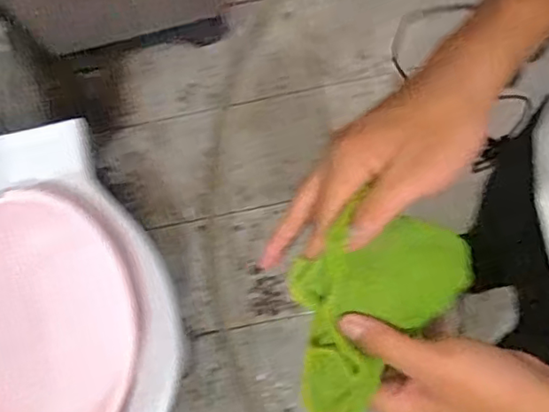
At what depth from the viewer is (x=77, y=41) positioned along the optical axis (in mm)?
1594

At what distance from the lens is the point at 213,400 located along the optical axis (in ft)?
4.727

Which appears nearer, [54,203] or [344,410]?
[344,410]

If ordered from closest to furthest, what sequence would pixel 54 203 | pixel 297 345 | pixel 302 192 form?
pixel 302 192, pixel 54 203, pixel 297 345

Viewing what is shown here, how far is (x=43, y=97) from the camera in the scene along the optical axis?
1591 millimetres

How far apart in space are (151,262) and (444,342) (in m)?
0.535

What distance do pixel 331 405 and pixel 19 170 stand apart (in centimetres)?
65.4

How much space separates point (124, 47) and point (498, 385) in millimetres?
1537

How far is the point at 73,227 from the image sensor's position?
770mm

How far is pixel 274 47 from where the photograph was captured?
171.2cm

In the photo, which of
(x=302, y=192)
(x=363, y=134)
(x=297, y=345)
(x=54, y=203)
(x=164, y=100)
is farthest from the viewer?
(x=164, y=100)

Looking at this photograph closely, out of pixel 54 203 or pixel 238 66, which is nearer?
pixel 54 203

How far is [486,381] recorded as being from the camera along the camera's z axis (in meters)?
0.327

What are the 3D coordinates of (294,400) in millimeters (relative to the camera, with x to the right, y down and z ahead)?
(50, 485, 1459)

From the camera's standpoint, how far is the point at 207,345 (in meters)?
1.486

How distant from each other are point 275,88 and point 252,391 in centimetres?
82.2

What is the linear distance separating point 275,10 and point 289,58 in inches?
5.78

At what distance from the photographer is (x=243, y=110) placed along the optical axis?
166.0cm

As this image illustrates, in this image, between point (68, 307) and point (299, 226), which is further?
point (68, 307)

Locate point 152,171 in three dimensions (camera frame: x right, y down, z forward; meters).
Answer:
(-0.328, -0.092, 1.610)

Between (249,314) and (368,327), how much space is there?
118.9 centimetres

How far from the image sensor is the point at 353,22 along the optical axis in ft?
5.650

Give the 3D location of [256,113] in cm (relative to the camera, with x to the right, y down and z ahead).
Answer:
(-5.0, -25.4, 165.4)
